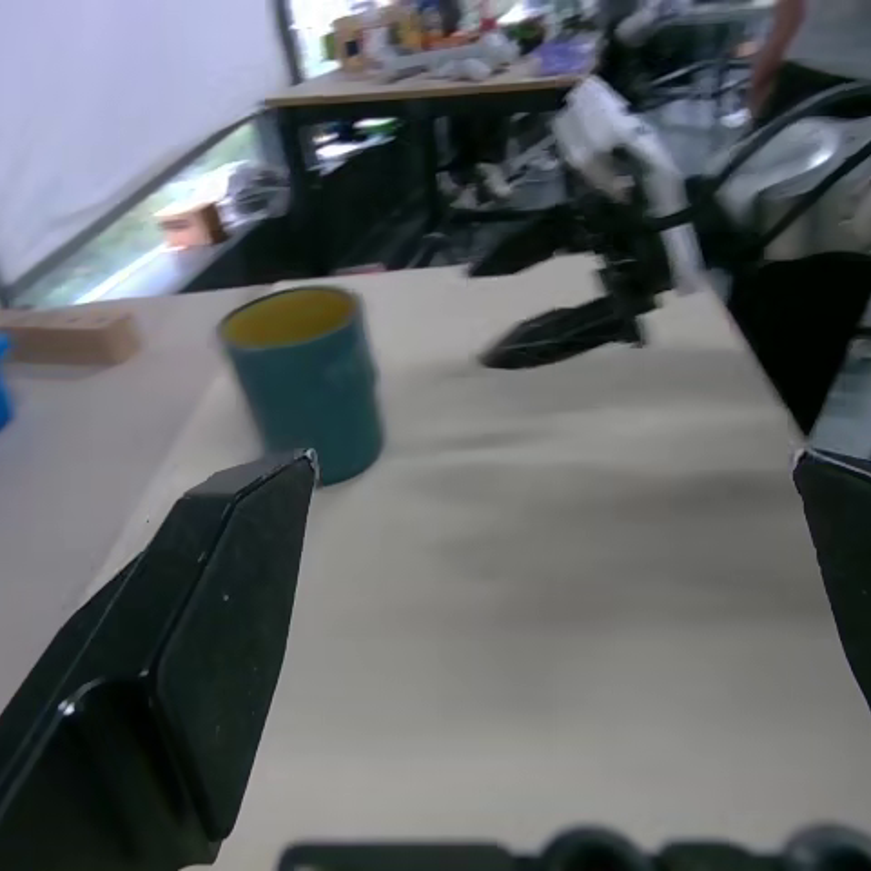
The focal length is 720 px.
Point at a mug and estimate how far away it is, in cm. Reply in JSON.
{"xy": [303, 381], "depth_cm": 37.3}
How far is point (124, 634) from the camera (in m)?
0.062
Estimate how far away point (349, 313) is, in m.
0.391
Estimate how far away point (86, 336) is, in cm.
58.6
